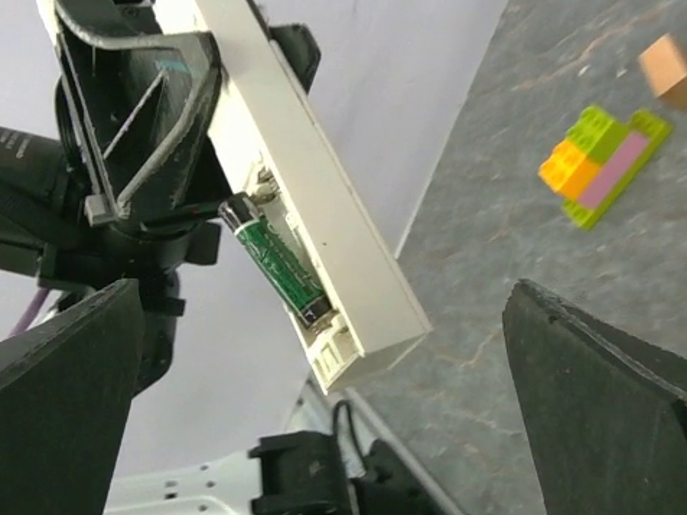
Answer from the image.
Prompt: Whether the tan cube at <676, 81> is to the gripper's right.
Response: Yes

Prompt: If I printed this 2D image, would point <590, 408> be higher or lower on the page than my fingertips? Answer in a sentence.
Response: Point <590, 408> is lower in the 2D image.

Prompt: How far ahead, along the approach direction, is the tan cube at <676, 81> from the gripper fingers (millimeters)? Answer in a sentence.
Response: Only counting the approach direction, the tan cube at <676, 81> is forward of the fingertip plane by 262 millimeters.

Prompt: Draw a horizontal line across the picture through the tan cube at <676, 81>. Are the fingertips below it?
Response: Yes.

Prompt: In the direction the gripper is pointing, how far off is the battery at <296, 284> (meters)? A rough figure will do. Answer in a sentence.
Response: Looking down the gripper's axis, the fingertips are behind the battery at <296, 284> by 0.01 meters.

